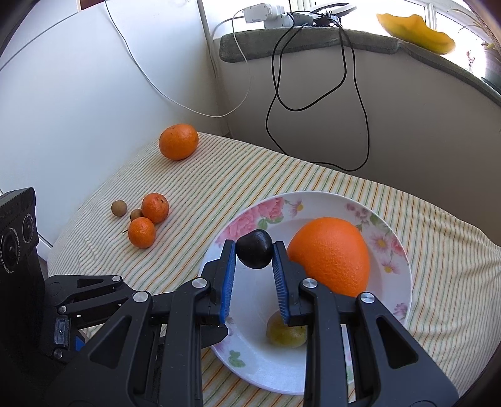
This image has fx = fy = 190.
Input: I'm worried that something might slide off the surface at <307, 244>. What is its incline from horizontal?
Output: 33°
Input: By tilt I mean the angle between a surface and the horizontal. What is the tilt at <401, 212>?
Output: 0°
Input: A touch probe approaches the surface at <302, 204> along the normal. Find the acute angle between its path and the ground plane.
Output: 55°
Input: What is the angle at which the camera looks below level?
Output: 49°
